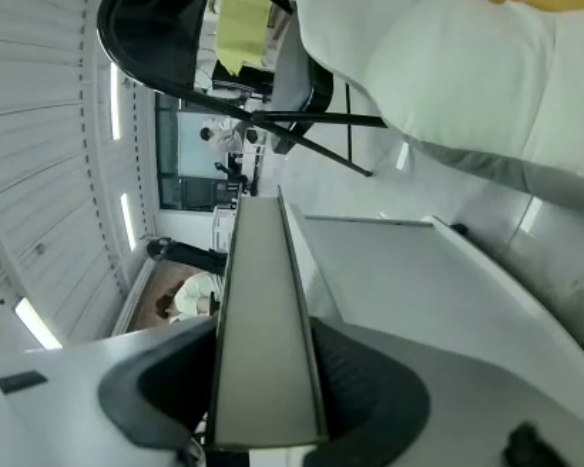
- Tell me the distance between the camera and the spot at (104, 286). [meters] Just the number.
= 3.12
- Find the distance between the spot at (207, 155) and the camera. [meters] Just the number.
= 4.52
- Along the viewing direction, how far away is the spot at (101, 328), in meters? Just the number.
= 2.95
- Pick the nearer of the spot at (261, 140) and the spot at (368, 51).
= spot at (368, 51)
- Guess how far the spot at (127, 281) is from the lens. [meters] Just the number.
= 3.72
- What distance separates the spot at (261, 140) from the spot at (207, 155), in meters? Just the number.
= 1.55
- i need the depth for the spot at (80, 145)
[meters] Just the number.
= 2.10
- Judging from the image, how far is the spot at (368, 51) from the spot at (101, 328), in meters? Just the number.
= 4.92
